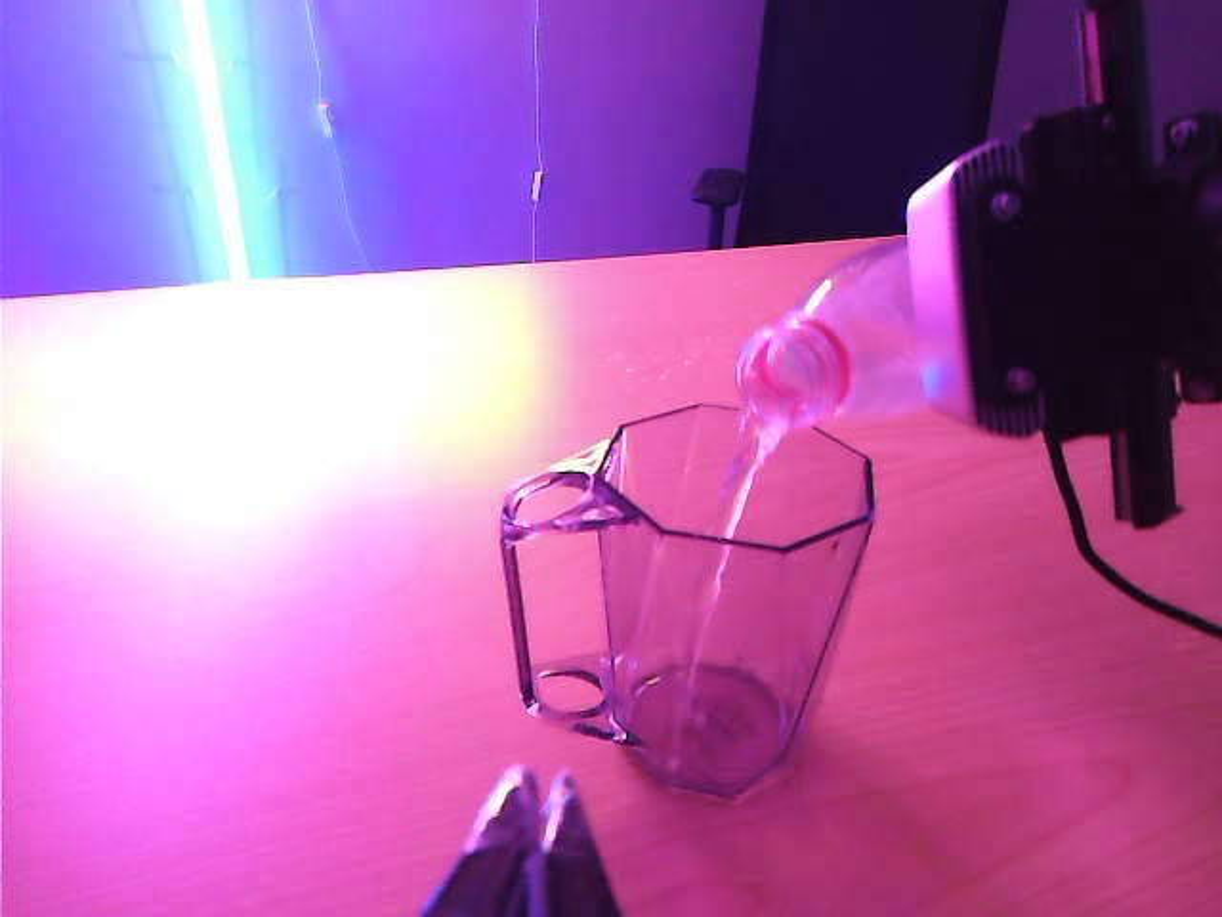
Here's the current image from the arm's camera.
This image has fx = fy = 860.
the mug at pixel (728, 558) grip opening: 10 cm
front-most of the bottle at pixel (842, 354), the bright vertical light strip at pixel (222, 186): The bottle
